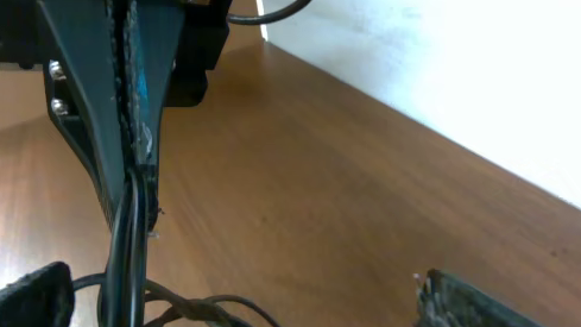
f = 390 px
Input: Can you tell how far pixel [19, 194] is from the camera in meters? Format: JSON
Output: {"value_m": 0.618}
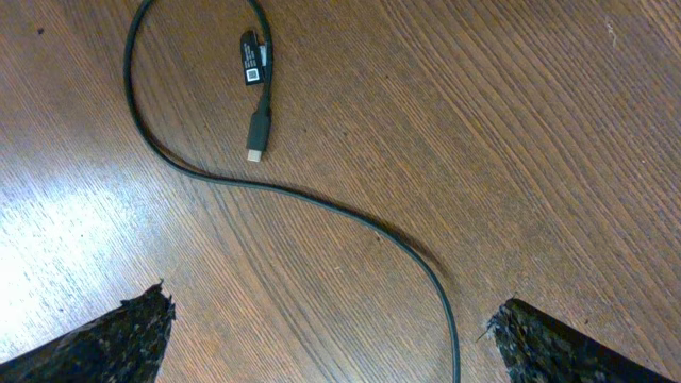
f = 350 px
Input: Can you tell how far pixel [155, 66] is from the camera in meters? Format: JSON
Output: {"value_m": 0.236}
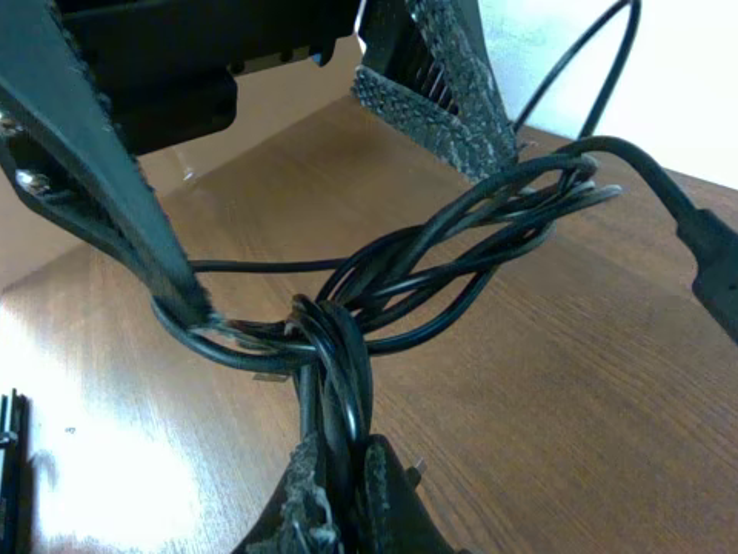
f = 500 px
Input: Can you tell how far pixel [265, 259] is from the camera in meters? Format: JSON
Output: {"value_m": 0.660}
